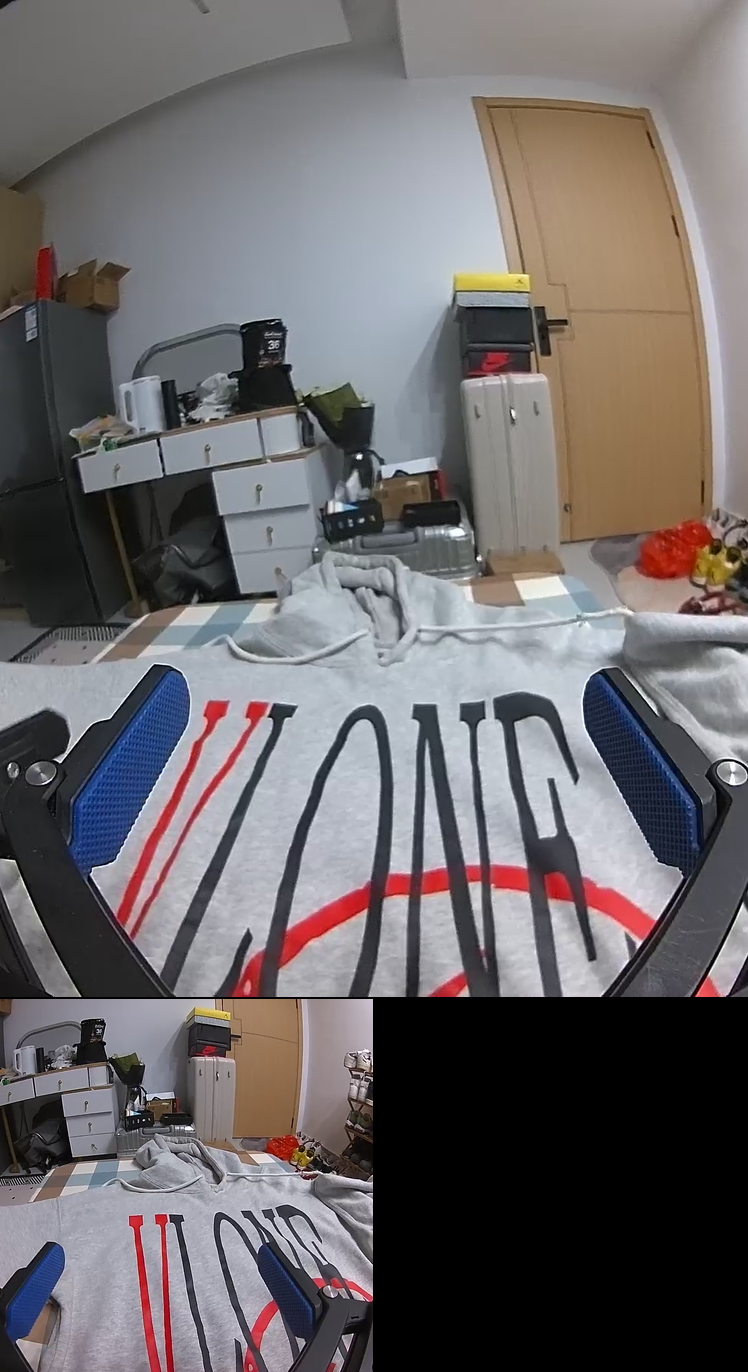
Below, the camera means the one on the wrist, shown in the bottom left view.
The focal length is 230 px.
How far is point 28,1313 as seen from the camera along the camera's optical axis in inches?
2.38

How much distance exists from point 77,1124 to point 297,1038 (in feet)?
6.479

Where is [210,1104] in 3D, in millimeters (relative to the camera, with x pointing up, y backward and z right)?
(491, -1326, 156)

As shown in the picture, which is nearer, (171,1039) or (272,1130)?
(171,1039)

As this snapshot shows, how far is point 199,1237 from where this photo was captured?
0.336 metres

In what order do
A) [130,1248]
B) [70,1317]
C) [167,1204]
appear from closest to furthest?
1. [70,1317]
2. [130,1248]
3. [167,1204]

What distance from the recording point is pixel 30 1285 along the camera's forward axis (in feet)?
0.221

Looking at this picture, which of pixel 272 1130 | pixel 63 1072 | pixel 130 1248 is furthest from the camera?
pixel 272 1130

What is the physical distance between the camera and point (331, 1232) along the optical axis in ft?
1.056

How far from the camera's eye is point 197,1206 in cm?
40.3

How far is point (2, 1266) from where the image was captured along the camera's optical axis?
215 millimetres

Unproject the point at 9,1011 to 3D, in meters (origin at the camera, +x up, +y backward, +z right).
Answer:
(1.415, -0.968, -1.370)

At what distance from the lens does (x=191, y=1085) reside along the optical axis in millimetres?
1354

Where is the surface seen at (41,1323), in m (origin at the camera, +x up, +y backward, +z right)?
(-0.165, -0.188, -0.163)

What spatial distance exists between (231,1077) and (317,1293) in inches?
54.97

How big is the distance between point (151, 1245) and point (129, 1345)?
0.500 ft

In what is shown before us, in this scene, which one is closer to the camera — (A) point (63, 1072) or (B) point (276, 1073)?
(A) point (63, 1072)

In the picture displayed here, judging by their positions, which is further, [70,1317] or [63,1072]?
[63,1072]

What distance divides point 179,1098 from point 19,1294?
180.7 cm

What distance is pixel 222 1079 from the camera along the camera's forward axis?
1.255m

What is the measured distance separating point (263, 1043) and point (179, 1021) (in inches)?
28.55

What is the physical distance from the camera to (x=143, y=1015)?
1.325 m

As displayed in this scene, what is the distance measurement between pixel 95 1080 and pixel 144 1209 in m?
1.139
